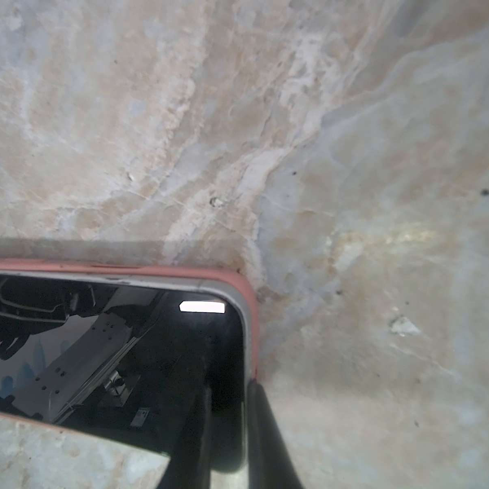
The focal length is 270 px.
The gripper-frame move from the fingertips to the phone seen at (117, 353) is 1.7 inches left, 0.0 inches up and 0.8 inches forward.
